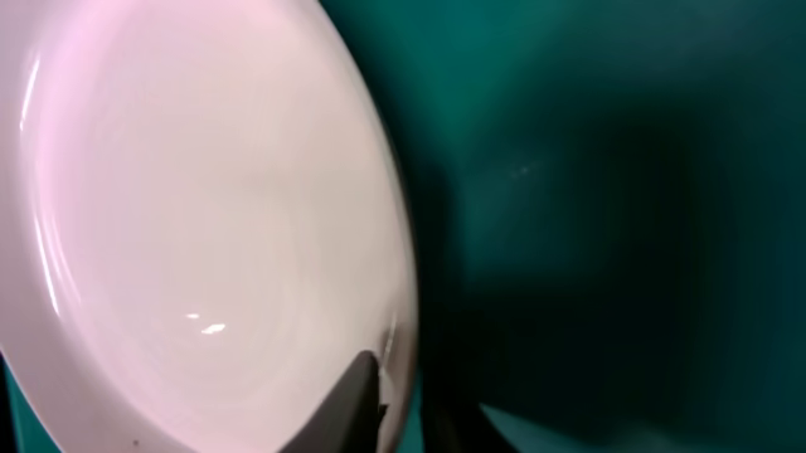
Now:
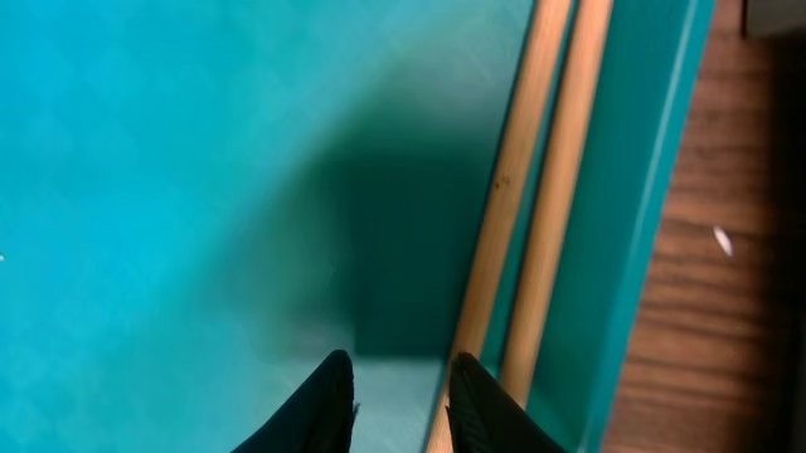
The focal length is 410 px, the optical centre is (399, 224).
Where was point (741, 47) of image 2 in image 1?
out of view
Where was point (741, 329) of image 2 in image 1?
out of view
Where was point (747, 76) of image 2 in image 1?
out of view
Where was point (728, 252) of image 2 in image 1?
out of view
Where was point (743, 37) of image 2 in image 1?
out of view
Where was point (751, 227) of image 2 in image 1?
out of view
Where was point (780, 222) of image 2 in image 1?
out of view
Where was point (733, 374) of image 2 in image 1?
out of view
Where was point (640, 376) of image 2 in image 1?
out of view
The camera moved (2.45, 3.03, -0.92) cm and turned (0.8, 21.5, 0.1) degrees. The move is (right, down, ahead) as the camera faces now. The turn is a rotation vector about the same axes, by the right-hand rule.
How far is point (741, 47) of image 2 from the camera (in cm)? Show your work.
Same point in image 1: out of view, so can't triangulate
Estimated depth: about 9.1 cm
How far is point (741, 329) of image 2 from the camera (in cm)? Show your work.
Same point in image 1: out of view, so can't triangulate
Estimated depth: about 10.1 cm
